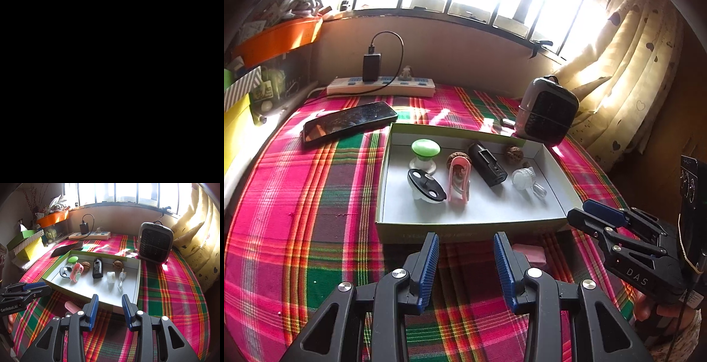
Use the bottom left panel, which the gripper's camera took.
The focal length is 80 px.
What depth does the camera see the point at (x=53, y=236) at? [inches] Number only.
18.6
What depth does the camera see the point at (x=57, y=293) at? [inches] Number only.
7.5
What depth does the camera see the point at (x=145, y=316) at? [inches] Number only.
2.8
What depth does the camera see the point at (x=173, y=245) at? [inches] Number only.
15.1
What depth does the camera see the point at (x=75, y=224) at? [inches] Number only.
22.0
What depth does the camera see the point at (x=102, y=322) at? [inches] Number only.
5.7
